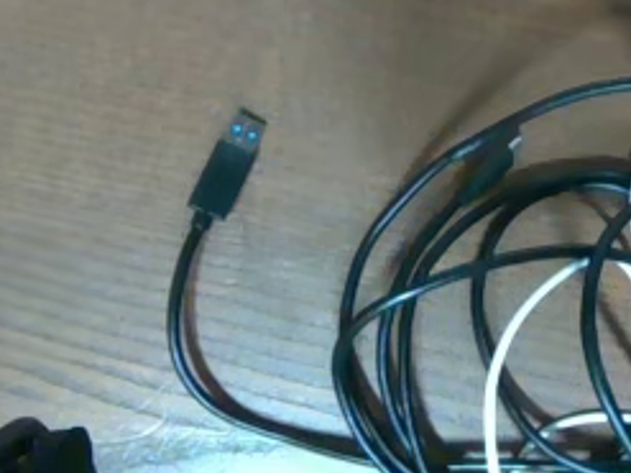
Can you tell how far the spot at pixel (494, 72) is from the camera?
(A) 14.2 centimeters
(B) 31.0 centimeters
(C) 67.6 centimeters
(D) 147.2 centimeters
(B) 31.0 centimeters
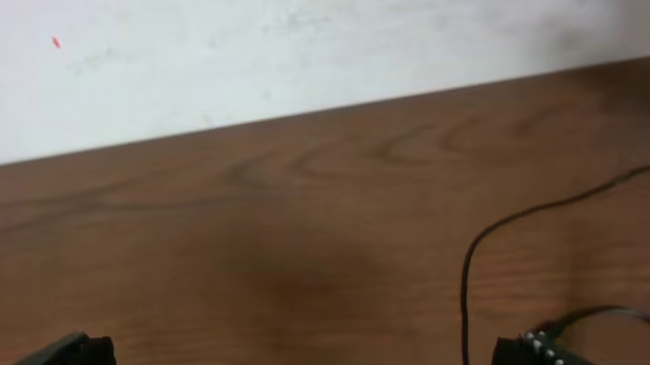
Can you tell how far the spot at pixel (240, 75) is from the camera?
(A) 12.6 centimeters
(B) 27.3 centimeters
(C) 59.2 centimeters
(C) 59.2 centimeters
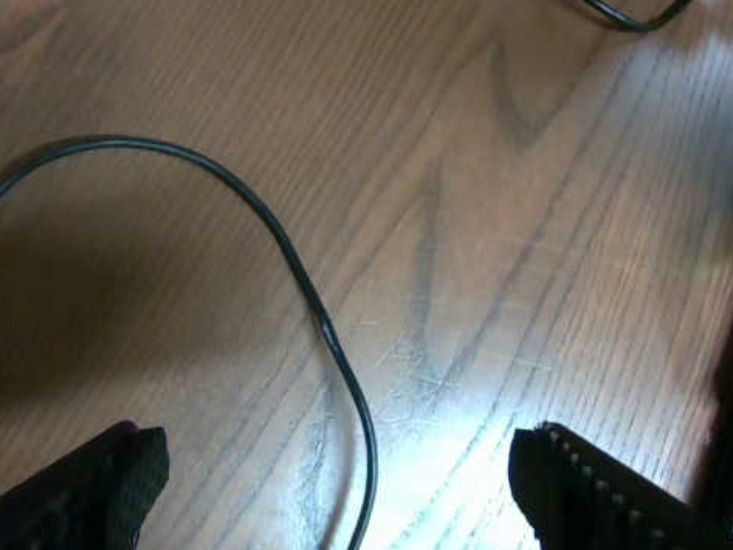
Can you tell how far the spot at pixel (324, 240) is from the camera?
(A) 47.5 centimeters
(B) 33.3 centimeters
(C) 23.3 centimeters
(C) 23.3 centimeters
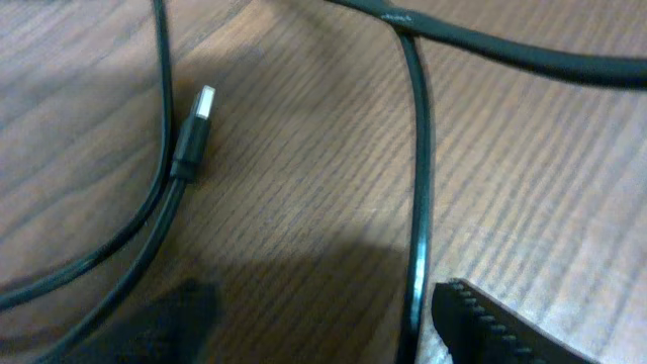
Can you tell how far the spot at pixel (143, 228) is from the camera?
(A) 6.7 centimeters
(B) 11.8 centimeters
(B) 11.8 centimeters
